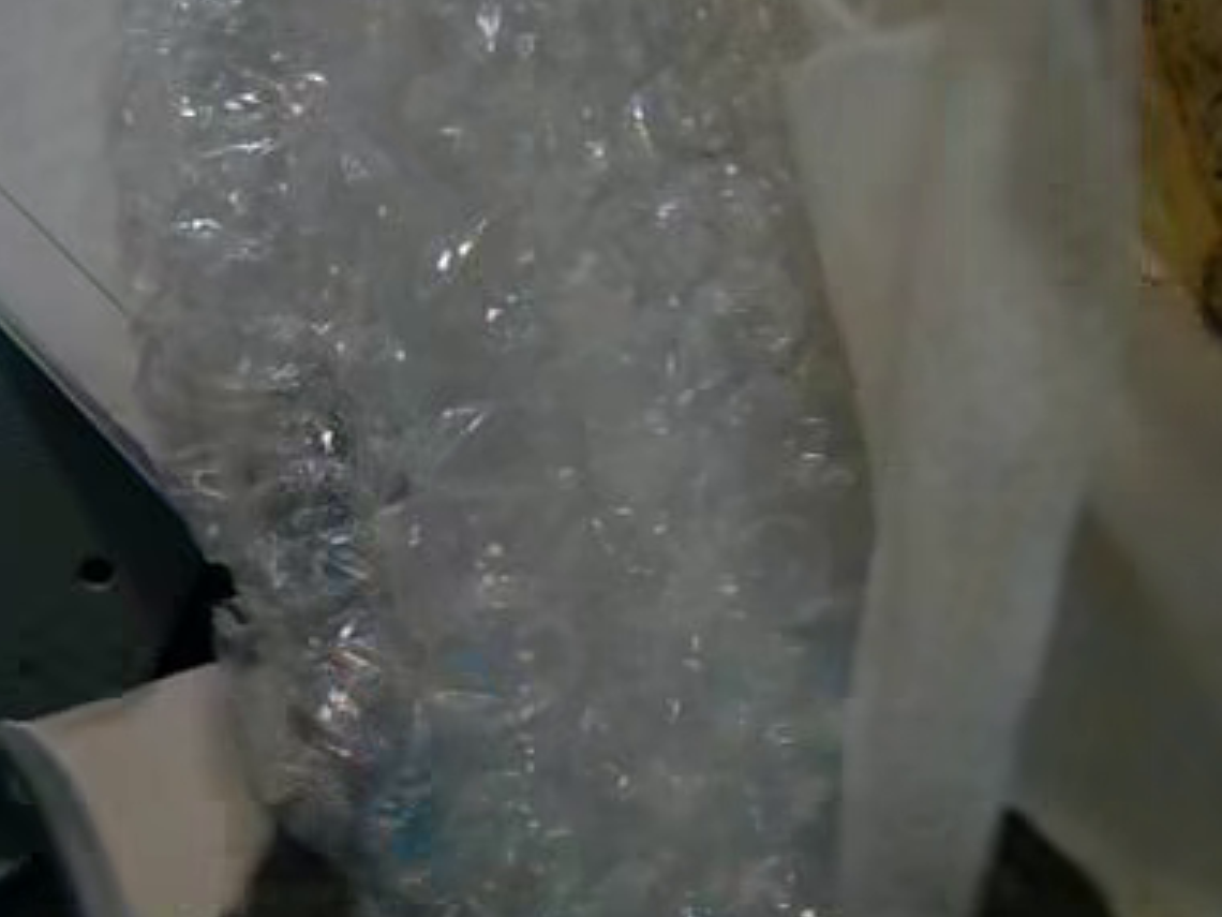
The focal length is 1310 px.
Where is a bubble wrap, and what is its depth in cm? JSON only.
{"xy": [493, 381], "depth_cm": 9.1}
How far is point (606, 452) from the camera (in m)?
0.090
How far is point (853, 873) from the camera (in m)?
0.088
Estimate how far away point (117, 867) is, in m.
0.098
